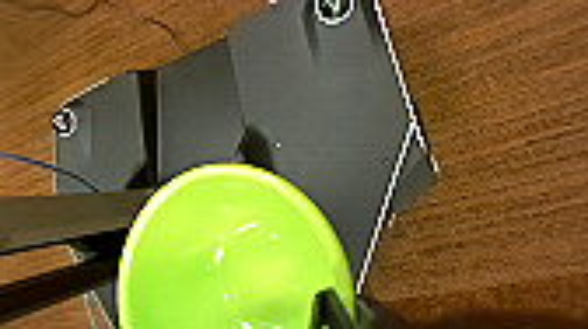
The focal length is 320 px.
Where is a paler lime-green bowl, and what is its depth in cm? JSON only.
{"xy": [232, 253], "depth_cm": 16.6}
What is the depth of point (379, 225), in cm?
37.8
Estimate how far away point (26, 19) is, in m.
1.038
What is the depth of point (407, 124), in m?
0.392
